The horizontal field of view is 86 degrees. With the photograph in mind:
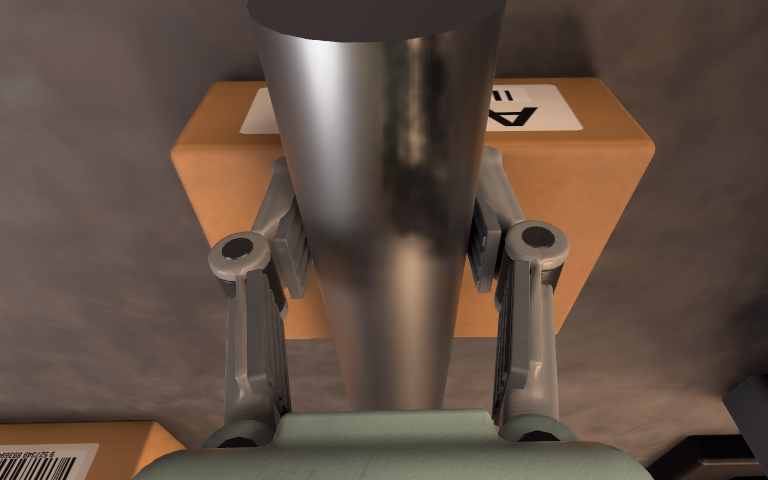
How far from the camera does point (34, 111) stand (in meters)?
0.201

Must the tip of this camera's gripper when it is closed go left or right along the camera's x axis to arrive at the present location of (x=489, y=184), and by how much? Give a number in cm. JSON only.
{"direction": "right", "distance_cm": 2.9}

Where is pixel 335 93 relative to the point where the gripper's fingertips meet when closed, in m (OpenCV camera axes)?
(-0.010, -0.013, -0.065)

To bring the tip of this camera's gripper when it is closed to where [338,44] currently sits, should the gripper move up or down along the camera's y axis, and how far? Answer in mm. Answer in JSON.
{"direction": "up", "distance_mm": 18}

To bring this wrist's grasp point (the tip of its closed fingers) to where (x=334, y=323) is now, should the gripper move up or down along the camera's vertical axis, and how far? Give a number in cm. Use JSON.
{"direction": "down", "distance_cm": 4.1}

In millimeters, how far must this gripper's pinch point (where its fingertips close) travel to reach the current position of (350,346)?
51

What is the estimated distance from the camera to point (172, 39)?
0.178 meters

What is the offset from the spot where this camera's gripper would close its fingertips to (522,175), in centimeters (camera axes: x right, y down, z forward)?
(5.1, -1.2, 2.0)

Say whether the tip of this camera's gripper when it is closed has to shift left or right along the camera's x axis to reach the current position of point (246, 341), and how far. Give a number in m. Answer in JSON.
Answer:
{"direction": "left", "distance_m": 0.029}

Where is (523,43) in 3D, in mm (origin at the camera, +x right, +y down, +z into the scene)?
(61, -86, 180)

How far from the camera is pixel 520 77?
19.0cm

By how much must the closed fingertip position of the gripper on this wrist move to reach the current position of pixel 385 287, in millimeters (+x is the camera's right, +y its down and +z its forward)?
(-1, 25, -26)

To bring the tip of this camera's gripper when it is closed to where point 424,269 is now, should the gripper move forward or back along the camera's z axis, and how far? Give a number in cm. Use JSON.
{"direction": "back", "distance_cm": 2.8}

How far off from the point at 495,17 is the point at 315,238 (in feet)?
0.213

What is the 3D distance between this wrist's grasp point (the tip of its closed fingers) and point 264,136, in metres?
0.056

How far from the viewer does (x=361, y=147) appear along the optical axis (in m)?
0.078

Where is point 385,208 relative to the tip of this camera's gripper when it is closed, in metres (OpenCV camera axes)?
(-0.001, 0.006, -0.047)

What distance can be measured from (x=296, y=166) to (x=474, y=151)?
0.130ft

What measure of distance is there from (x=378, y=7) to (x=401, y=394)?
135mm

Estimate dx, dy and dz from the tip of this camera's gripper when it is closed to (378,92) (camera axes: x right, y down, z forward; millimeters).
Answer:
(-2, -12, -66)
